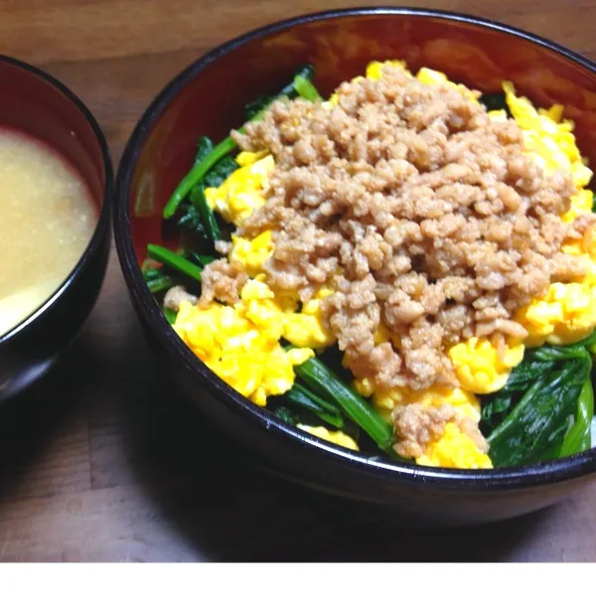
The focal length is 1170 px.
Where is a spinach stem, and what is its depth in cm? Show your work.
Pixel: (347, 401)
Opposite edges: (286, 348), (394, 452)
Size in pixels = √((394 − 286)² + (452 − 348)²) = 150 px
Physical size ≈ 4.1 cm
Distance from the camera = focal length × physical size ÷ size in pixels = 1170 × 4.1 ÷ 150 = 32.0 cm
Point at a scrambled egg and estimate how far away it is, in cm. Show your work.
Pixel: (242, 343)
Opposite edges: (183, 302), (293, 381)
Size in pixels = √((293 − 183)² + (381 − 302)²) = 135 px
Physical size ≈ 3.7 cm
Distance from the camera = focal length × physical size ÷ size in pixels = 1170 × 3.7 ÷ 135 = 32.1 cm
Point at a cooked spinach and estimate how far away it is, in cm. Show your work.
Pixel: (316, 405)
Opposite edges: (290, 389), (344, 423)
Size in pixels = √((344 − 290)² + (423 − 389)²) = 64 px
Physical size ≈ 1.7 cm
Distance from the camera = focal length × physical size ÷ size in pixels = 1170 × 1.7 ÷ 64 = 31.1 cm
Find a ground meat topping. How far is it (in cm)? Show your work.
Pixel: (406, 222)
Opposite edges: (233, 135), (570, 278)
Size in pixels = √((570 − 233)² + (278 − 135)²) = 366 px
Physical size ≈ 9.9 cm
Distance from the camera = focal length × physical size ÷ size in pixels = 1170 × 9.9 ÷ 366 = 31.6 cm
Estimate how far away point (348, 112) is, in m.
0.338
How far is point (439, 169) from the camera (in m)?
0.323
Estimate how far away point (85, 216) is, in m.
0.351
